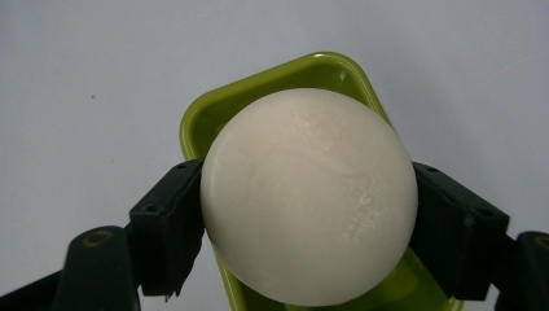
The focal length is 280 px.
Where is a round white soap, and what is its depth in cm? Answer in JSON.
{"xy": [310, 188], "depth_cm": 6.6}
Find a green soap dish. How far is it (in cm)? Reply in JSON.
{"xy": [325, 70], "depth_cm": 13.8}
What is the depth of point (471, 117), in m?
0.16
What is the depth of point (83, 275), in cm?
5.1
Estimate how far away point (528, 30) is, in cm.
17.0
